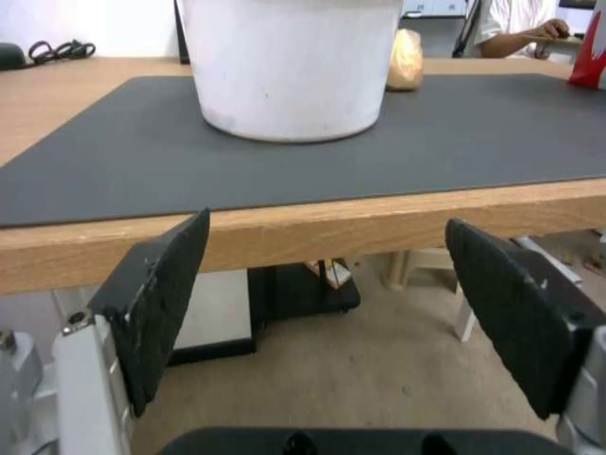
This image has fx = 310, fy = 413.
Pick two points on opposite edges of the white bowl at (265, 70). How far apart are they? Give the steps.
Actual size ≈ 18.7 cm
Opposite edges: (192, 70), (387, 70)
Size in pixels = 387 - 192 = 195 px
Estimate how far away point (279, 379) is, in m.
1.050
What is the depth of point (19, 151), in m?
0.256
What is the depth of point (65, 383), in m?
0.064
